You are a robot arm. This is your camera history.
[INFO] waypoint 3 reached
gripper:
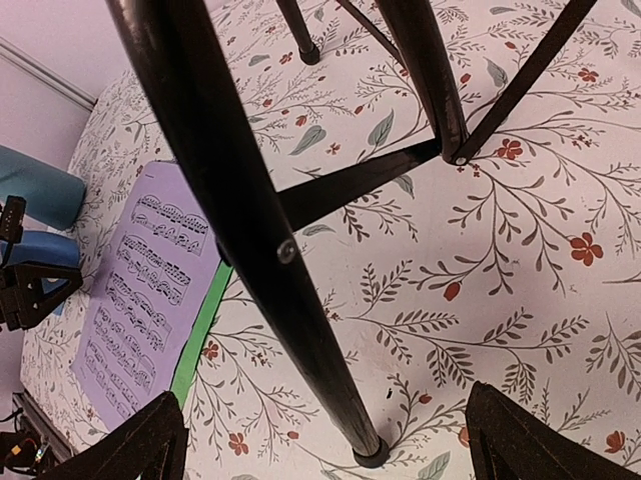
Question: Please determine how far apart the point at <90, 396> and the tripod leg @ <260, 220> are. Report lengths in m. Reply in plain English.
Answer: The direct distance between the point at <90, 396> and the tripod leg @ <260, 220> works out to 0.412 m.

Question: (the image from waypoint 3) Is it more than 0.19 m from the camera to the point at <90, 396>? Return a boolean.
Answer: True

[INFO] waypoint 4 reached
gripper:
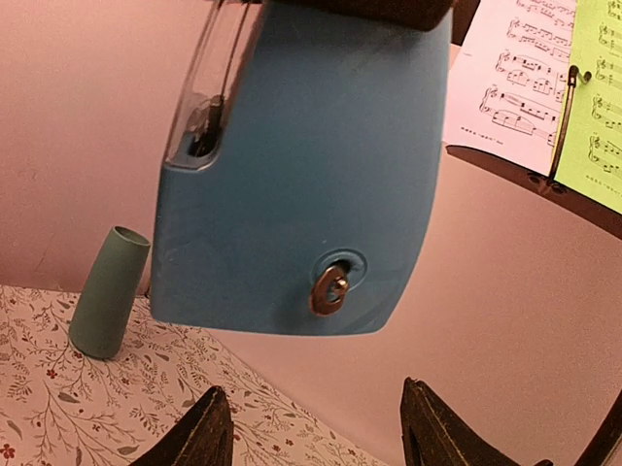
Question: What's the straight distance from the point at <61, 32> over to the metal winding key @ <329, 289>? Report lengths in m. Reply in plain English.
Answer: From the point at <61, 32> to the metal winding key @ <329, 289> it is 0.628 m.

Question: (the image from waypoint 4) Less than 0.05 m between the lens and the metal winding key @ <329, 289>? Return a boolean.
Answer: False

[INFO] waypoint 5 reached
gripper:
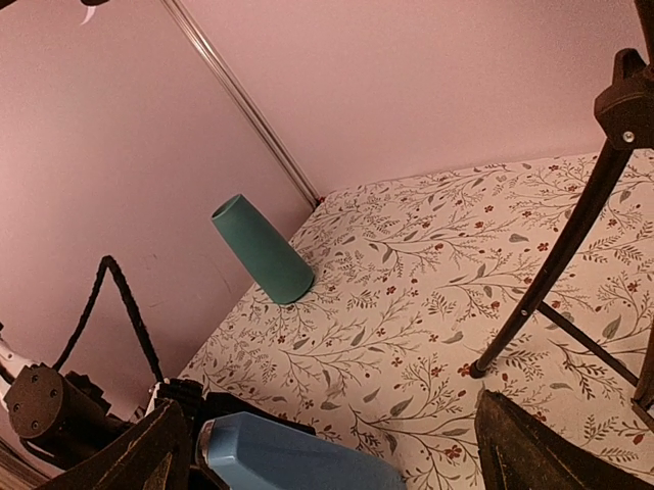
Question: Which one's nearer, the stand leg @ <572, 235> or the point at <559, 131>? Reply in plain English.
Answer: Out of the stand leg @ <572, 235> and the point at <559, 131>, closest to the camera is the stand leg @ <572, 235>.

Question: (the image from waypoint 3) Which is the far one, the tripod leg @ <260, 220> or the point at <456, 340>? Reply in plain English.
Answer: Between the tripod leg @ <260, 220> and the point at <456, 340>, the more distant from the lens is the point at <456, 340>.

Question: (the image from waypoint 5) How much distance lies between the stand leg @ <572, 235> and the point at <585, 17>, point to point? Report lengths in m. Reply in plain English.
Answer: The actual distance between the stand leg @ <572, 235> and the point at <585, 17> is close to 0.462 m.

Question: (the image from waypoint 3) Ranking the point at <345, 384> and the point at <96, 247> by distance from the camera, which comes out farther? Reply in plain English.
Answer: Depth comparison of the point at <345, 384> and the point at <96, 247>: the farther is the point at <96, 247>.

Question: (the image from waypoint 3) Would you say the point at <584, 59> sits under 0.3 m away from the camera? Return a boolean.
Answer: True

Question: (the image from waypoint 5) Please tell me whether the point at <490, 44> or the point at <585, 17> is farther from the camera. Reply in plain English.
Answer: In terms of distance to the camera, between the point at <490, 44> and the point at <585, 17> the larger belongs to the point at <490, 44>.

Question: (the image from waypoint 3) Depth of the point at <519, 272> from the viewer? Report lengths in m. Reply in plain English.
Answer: The z-distance from the camera to the point at <519, 272> is 0.161 m.

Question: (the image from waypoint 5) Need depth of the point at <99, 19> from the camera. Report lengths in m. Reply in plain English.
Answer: The distance between the lens and the point at <99, 19> is 0.596 m.

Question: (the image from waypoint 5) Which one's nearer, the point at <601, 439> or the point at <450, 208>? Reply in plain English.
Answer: Comparing the point at <601, 439> with the point at <450, 208>, the nearer to the camera is the point at <601, 439>.

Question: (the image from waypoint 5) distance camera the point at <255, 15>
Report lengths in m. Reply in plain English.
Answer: The camera sees the point at <255, 15> at a depth of 0.660 m.

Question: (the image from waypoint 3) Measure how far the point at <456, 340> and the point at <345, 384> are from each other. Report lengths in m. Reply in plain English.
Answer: Taking depth into account, the point at <456, 340> and the point at <345, 384> are 0.098 m apart.

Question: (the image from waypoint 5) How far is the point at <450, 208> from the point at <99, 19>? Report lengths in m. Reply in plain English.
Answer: As the crow flies, the point at <450, 208> to the point at <99, 19> is 0.908 m.

